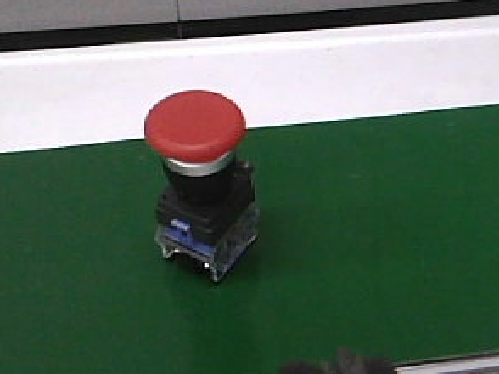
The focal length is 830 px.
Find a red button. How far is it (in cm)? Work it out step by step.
Location: (190, 126)
Endpoints: (145, 126), (245, 126)
Span in pixels = 245 - 145 = 100 px
Actual span: about 3.6 cm
Distance from the camera = focal length * actual span / span in pixels = 830 * 3.6 / 100 = 29.9 cm
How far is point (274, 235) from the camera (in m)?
0.37
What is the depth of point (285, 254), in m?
0.36
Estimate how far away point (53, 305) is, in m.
0.34
